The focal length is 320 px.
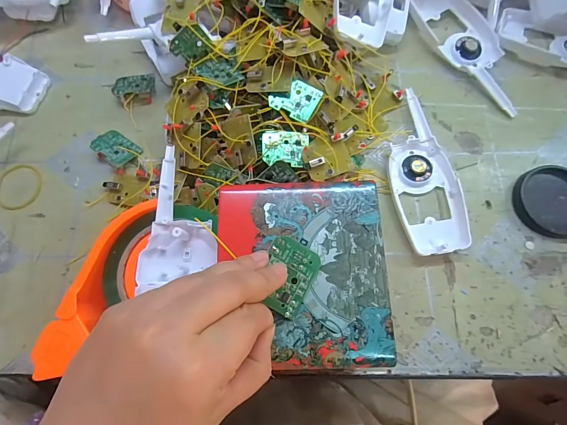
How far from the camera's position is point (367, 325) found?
193 millimetres

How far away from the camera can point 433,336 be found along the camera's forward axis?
0.277m

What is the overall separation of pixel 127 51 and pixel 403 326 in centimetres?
40.8

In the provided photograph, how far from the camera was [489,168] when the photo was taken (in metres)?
0.325

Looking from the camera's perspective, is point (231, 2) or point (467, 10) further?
point (467, 10)

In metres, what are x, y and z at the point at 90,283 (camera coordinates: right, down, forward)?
(-0.138, 0.051, 0.226)

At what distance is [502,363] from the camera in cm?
27.0

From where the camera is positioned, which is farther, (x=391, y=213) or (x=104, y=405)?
(x=391, y=213)

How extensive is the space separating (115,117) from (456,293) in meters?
0.382

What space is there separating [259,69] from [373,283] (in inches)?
8.46

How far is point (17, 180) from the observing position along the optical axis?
31.9 cm

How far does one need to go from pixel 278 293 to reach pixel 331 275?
0.116ft

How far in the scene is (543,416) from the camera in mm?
857

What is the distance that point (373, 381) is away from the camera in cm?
39.5

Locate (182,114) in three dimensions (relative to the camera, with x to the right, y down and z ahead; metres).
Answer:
(-0.094, -0.091, 0.299)

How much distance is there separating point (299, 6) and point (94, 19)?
25.5cm

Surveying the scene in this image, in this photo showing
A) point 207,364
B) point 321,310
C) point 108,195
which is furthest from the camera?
point 108,195

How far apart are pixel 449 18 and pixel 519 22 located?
0.075 m

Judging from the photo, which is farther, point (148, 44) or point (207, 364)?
point (148, 44)

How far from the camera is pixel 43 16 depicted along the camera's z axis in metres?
0.357

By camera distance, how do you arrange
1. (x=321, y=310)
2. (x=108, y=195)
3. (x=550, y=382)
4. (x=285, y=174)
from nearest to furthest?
(x=321, y=310), (x=285, y=174), (x=108, y=195), (x=550, y=382)

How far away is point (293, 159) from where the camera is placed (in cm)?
29.1

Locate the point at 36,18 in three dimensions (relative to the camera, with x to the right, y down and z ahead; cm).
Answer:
(-27.3, -21.4, 35.2)
